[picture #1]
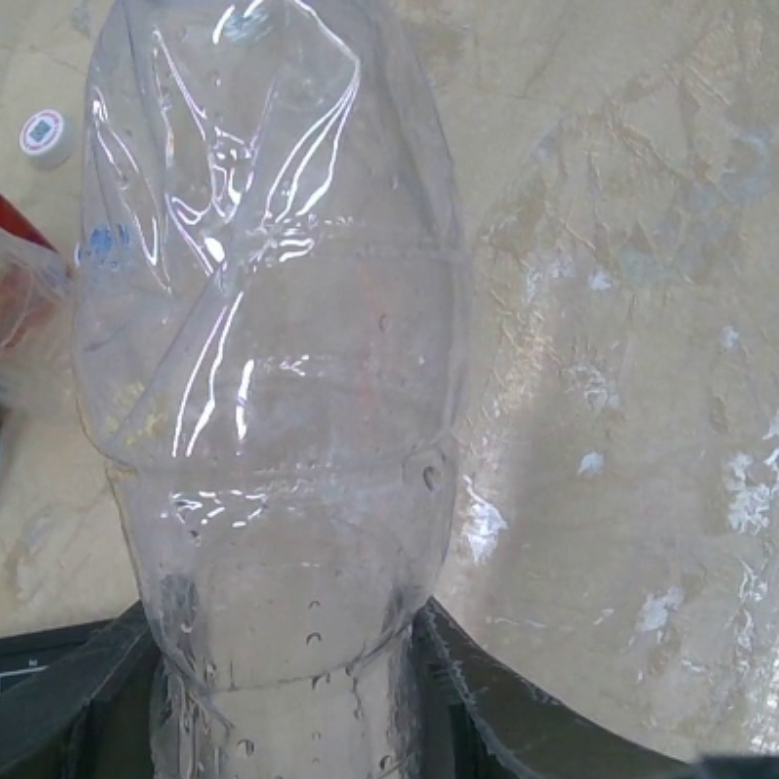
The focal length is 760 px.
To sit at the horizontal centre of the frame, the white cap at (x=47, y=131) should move right.
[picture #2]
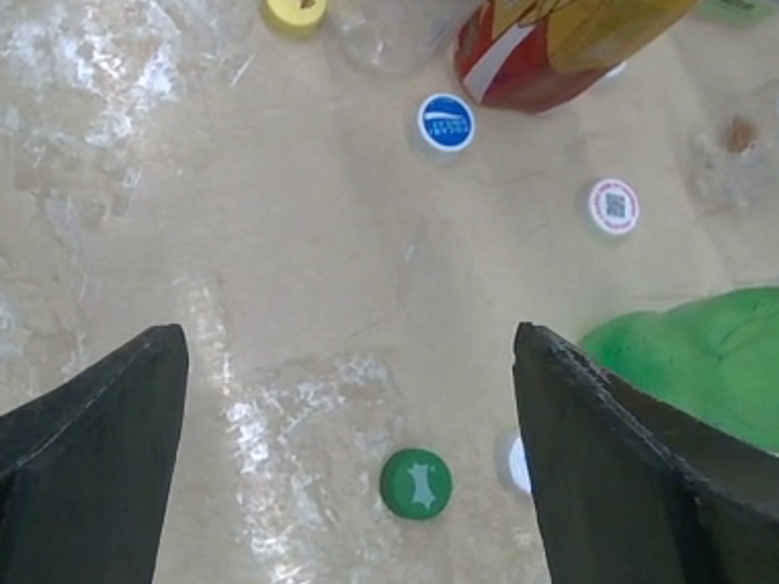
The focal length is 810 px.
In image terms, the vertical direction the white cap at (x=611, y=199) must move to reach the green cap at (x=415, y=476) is down.
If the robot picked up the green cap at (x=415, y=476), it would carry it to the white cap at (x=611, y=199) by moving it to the right in the frame.
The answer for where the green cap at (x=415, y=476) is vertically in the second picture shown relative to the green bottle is down.
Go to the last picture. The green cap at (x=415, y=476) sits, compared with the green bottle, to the left in the photo.
